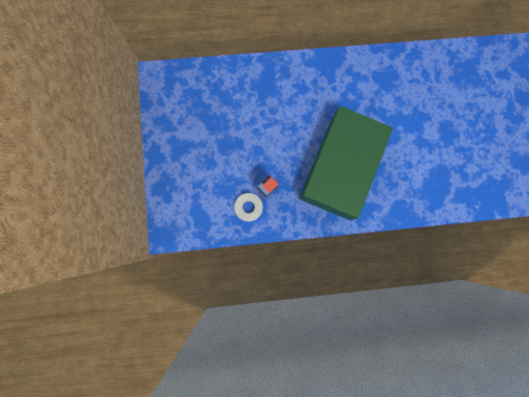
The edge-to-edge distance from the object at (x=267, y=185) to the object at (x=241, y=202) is 0.9 cm.
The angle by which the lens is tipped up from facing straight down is 7 degrees.
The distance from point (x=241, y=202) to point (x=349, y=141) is 30.5 cm.
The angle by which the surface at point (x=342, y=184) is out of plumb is 90 degrees.
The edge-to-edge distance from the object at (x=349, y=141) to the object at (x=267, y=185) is 6.3 cm.
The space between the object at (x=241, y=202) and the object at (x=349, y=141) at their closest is 9.6 cm.
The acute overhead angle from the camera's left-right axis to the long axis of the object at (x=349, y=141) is 67 degrees.
